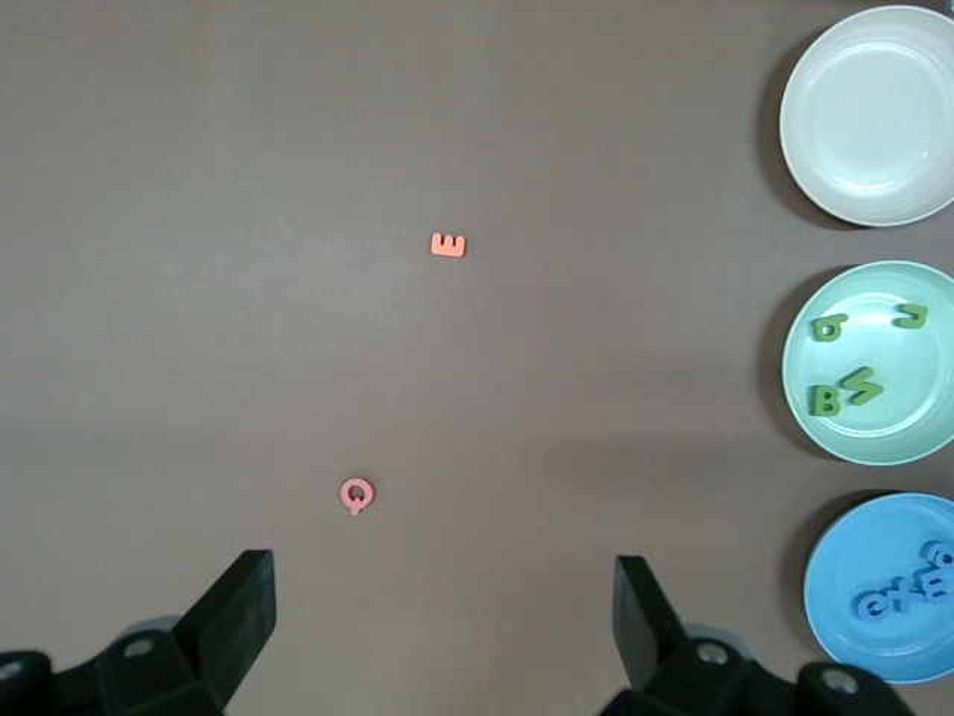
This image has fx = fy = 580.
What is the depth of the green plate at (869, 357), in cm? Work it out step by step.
True size ≈ 19.4 cm
Edges: (868, 264), (868, 463)
Apparent size = 463 - 264 = 199 px
Depth = focal length * true size / apparent size = 580 * 19.4 / 199 = 56.5 cm
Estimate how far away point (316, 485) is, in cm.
60.1
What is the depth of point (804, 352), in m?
0.57
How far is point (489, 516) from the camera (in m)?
0.60
